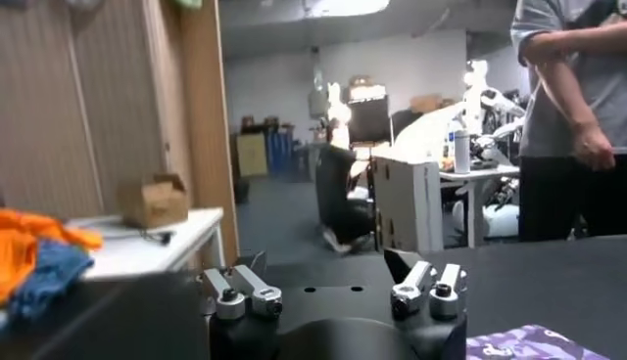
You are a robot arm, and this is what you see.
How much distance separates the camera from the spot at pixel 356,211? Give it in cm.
281.1 cm
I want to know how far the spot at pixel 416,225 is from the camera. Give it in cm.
138.5 cm
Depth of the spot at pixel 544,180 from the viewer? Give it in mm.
1121 mm
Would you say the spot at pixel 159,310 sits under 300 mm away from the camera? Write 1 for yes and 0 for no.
0
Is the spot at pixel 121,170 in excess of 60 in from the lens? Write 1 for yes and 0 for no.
1
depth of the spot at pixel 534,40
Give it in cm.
101.1 cm
